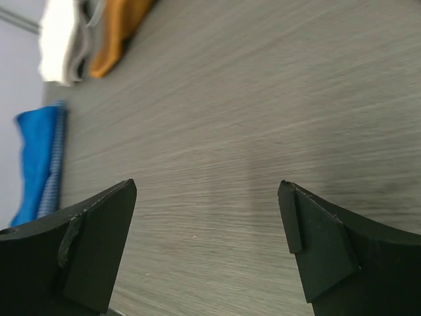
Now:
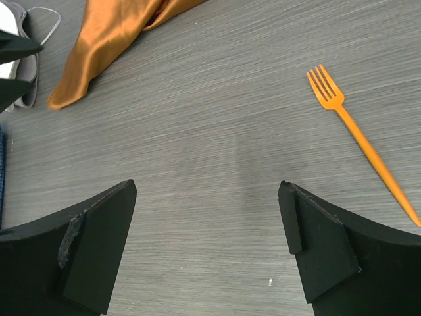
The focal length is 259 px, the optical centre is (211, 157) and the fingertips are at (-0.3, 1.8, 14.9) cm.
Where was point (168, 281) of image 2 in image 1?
[181, 252]
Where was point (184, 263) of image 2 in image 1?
[197, 232]
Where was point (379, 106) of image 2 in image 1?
out of view
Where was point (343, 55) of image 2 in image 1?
out of view
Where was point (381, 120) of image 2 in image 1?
out of view
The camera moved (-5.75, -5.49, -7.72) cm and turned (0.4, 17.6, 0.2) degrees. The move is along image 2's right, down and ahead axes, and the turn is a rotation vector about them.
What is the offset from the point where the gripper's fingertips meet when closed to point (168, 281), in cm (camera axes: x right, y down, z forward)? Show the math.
Match in image 1: (181, 252)
Lens distortion: small
Corrected for the turn = (181, 252) rotated by (-0.4, -17.6, -0.2) degrees = (95, 263)
Disparity in x = 95 - 168 = -73 px
Pixels from centre = 95 - 211 = -116 px
Depth = (focal length * move right - pixels from centre * move ahead) / disparity = (259 * (-5.75) - (-116) * (-7.72)) / (-73) = (-1489.25 - 895.52) / (-73) = -2384.77 / (-73) = 32.7 cm
Right of the camera = (x - centre x) * depth / focal length = (168 - 211) * 32.7 / 259 = -5.4 cm
Down from the camera = (y - centre y) * depth / focal length = (281 - 157) * 32.7 / 259 = 15.7 cm
From the fingertips = (right, down, depth) - fingertips = (-5.4, 15.7, 32.7) - (-0.3, 1.8, 14.9) = (-5.1, 13.9, 17.8) cm
Between the fingers? no
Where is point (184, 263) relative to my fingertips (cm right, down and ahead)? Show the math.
Match in image 1: (197, 232)
Lens distortion: small
Corrected for the turn = (197, 232) rotated by (-0.4, -17.6, -0.2) degrees = (113, 239)
Disparity in x = 113 - 184 = -71 px
Pixels from centre = 113 - 211 = -98 px
Depth = (focal length * move right - pixels from centre * move ahead) / disparity = (259 * (-5.75) - (-98) * (-7.72)) / (-71) = (-1489.25 - 756.56) / (-71) = -2245.81 / (-71) = 31.6 cm
Right of the camera = (x - centre x) * depth / focal length = (184 - 211) * 31.6 / 259 = -3.3 cm
Down from the camera = (y - centre y) * depth / focal length = (263 - 157) * 31.6 / 259 = 12.9 cm
From the fingertips = (right, down, depth) - fingertips = (-3.3, 12.9, 31.6) - (-0.3, 1.8, 14.9) = (-3.0, 11.1, 16.7) cm
Between the fingers? no
